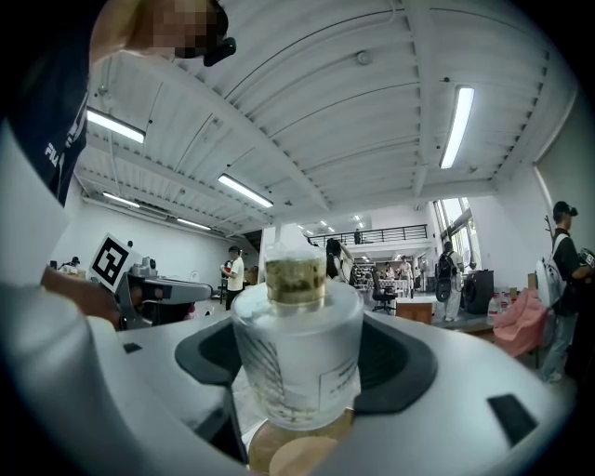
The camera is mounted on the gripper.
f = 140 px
camera-to-point at (x=365, y=118) distance - 125 centimeters
the point at (x=231, y=147) depth value - 176 centimeters
sensor-to-point at (x=231, y=172) distance - 232 centimeters
camera-to-point at (x=376, y=278) distance - 315 centimeters
Distance (the point at (x=231, y=172), the point at (x=189, y=158)) - 79 centimeters
